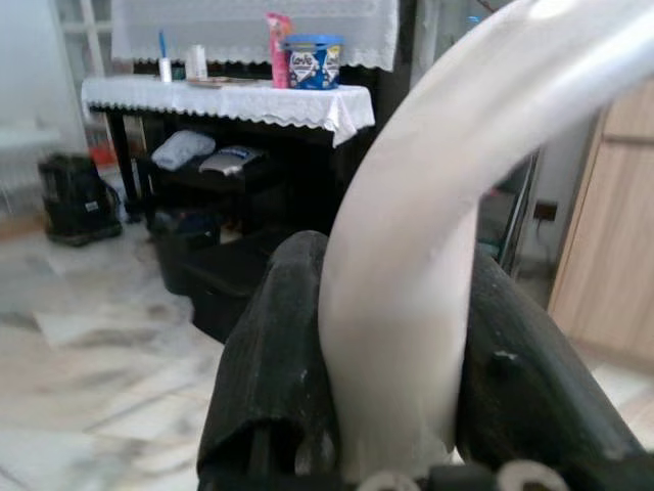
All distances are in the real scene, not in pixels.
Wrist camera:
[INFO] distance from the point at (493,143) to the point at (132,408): 46.1 inches
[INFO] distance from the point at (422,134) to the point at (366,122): 52.6 inches
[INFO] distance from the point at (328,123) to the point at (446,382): 48.2 inches
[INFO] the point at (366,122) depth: 53.2 inches
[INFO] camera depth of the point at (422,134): 2.9 inches
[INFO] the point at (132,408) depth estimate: 40.3 inches
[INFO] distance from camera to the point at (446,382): 2.4 inches
